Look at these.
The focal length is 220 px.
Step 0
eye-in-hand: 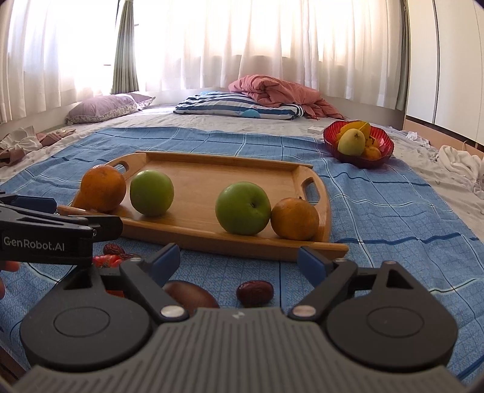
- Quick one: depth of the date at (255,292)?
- ~17 centimetres.
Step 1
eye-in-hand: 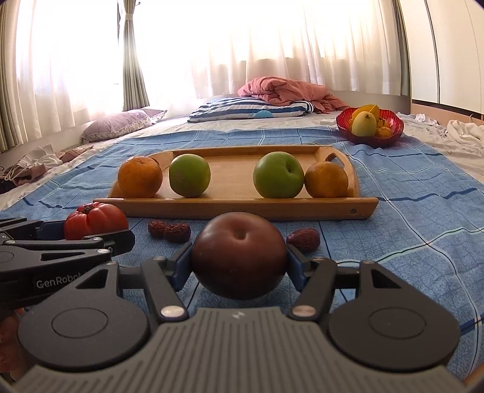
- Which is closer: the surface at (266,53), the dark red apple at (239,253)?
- The dark red apple at (239,253).
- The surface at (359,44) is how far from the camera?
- ~129 centimetres.
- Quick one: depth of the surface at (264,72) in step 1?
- ~155 centimetres.
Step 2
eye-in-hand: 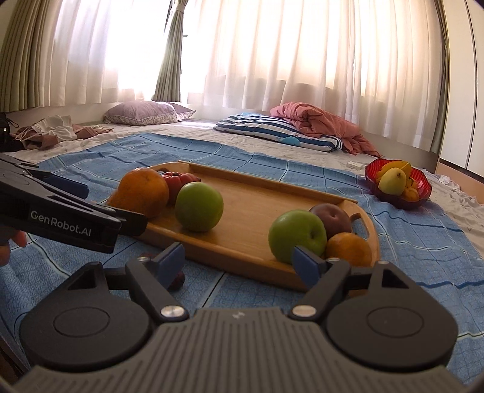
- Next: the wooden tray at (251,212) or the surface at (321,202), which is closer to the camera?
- The wooden tray at (251,212).
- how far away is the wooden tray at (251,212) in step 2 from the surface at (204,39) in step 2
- ~179 centimetres.
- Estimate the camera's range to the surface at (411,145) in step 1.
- ~48 centimetres.
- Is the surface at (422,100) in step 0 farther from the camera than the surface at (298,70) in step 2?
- No.
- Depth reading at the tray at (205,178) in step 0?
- ~39 centimetres.
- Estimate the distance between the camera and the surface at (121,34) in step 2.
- ~112 centimetres.
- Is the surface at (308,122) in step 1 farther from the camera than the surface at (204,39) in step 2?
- No.
